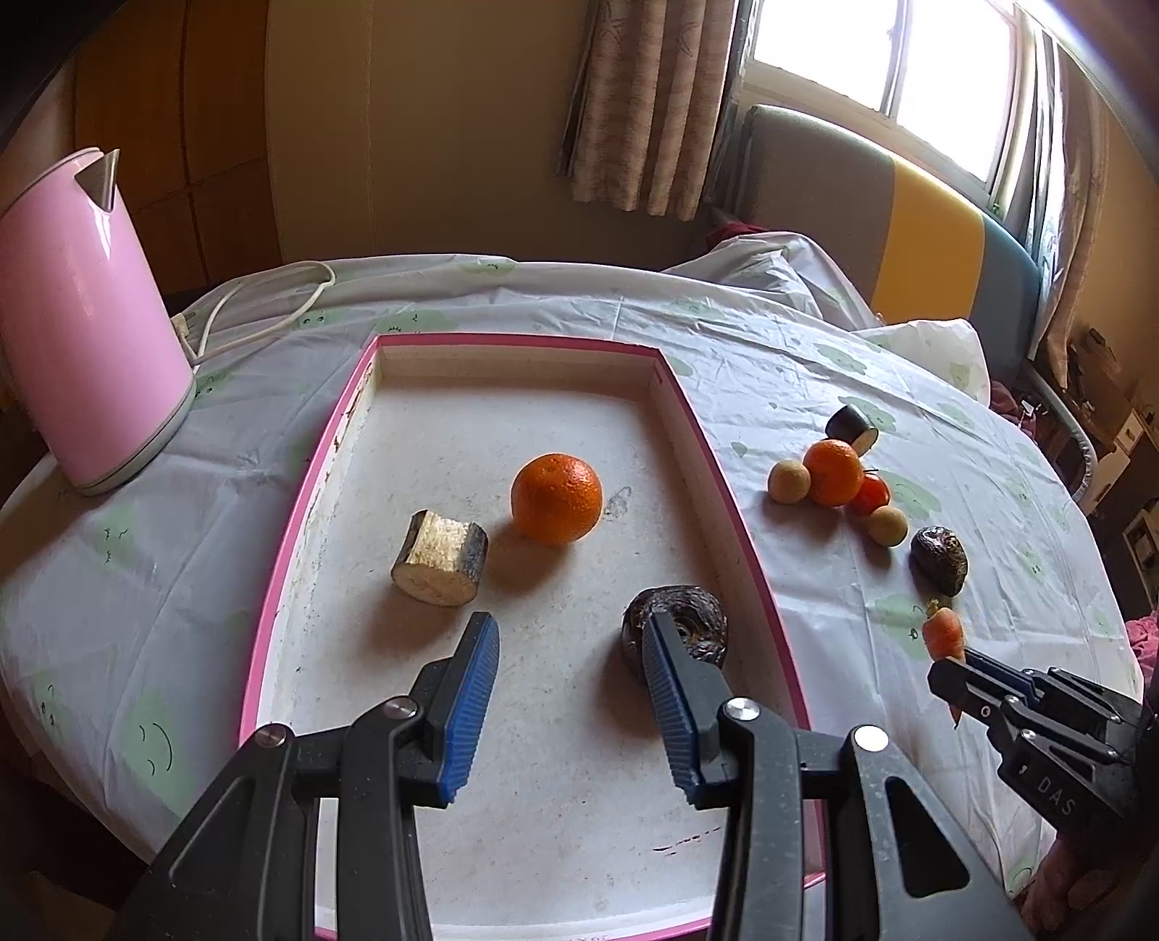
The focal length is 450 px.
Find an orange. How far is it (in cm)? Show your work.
Pixel: (557, 494)
Endpoints: (511, 499), (602, 499)
Span in pixels = 602 - 511 = 91 px
True span ≈ 3.8 cm
Depth = focal length · true span / span in pixels = 450 · 3.8 / 91 = 18.8 cm
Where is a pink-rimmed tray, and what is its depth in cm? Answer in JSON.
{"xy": [569, 834], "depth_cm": 12.0}
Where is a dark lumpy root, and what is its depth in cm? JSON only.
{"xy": [697, 615], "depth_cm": 15.9}
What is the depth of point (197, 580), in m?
0.162
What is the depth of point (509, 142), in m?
0.910
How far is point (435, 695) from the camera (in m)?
0.082
